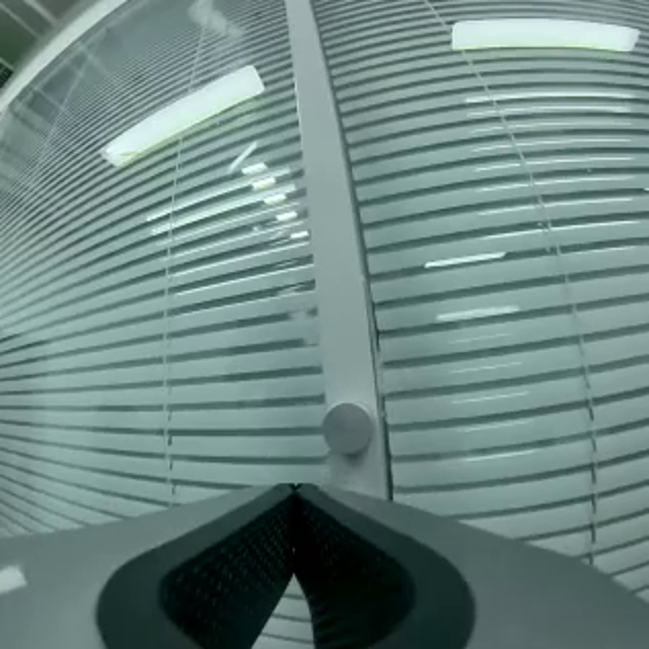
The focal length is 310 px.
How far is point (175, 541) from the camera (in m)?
0.061
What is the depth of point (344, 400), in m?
0.190
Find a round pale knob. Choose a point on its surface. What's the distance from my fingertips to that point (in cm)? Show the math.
Where the fingertips would meet: at (285, 491), depth ≈ 10.7 cm
Round pale knob: at (347, 428), depth ≈ 17.6 cm
Forward = object depth - fingertip depth = 17.6 - 10.7 = 6.9 cm
Right of the fingertips ≈ 3.2 cm
Down from the fingertips ≈ -0.4 cm
Total distance = sqrt(forward^2 + right^2 + down^2) = sqrt(6.9^2 + 3.2^2 + (-0.4)^2) = 7.6 cm
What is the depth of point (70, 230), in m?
0.372
